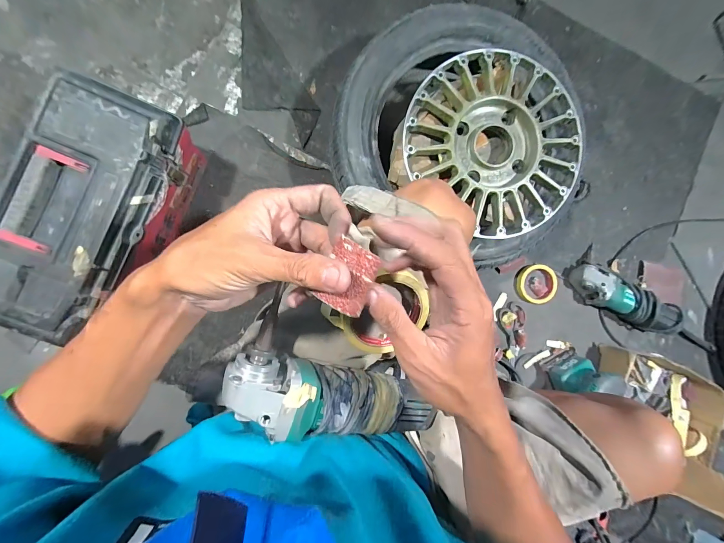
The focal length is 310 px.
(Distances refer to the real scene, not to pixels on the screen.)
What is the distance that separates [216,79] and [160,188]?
337 mm

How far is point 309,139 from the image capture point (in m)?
0.721

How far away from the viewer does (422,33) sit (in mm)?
587

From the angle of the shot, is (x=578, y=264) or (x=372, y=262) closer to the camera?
(x=372, y=262)

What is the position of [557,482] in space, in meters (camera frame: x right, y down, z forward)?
(0.220, 0.238, 0.350)

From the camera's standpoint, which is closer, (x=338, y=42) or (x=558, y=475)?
(x=558, y=475)

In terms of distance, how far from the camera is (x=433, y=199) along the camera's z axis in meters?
0.333

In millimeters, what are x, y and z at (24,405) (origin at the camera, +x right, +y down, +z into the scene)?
(-244, 97, 225)

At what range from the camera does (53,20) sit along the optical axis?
65.6 centimetres

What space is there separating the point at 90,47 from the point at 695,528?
5.978ft

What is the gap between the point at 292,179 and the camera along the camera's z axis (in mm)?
721

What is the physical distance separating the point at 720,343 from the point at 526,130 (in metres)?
0.790

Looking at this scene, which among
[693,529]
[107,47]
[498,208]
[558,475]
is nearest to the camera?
[558,475]

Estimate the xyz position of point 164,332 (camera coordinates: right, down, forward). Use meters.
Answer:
(-0.144, 0.045, 0.227)

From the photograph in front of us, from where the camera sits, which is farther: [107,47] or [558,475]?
[107,47]

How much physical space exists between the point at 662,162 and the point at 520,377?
68.7cm

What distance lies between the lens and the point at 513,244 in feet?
2.001

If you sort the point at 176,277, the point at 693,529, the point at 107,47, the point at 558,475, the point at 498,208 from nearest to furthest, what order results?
1. the point at 176,277
2. the point at 558,475
3. the point at 498,208
4. the point at 107,47
5. the point at 693,529

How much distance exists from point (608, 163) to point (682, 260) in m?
0.319

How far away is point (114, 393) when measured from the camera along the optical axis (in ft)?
0.787

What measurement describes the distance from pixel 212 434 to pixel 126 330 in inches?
6.10

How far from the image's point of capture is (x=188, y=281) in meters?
0.195

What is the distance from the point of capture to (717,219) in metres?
0.820
